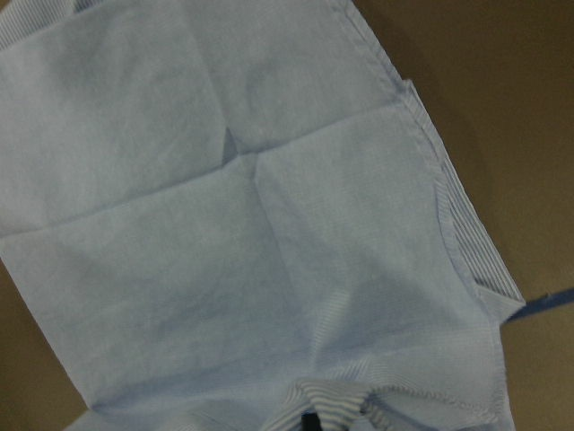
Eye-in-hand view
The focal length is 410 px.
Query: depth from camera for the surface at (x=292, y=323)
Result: Approximately 31.7 cm.
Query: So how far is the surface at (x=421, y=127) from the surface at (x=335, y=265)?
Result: 10.9 cm
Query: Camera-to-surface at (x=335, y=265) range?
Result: 29.5 cm or so.
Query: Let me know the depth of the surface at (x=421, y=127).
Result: That's 26.8 cm.
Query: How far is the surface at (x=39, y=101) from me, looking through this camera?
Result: 31.6 cm from the camera.
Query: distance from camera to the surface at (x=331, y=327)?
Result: It's about 30.6 cm away.
